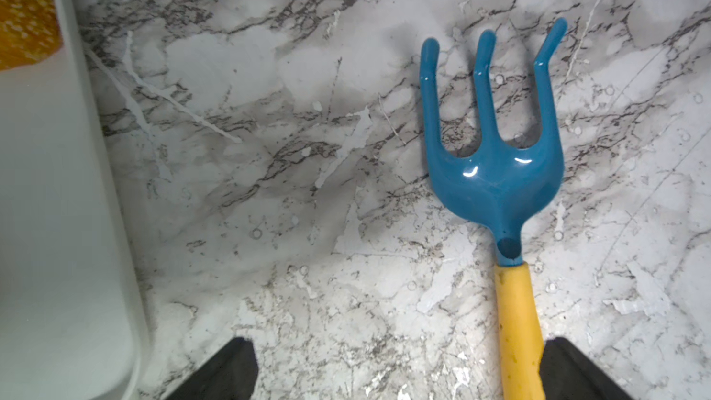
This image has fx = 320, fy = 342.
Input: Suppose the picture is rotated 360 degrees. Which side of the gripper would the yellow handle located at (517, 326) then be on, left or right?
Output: Right.
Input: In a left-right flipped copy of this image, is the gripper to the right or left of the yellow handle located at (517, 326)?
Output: Right.
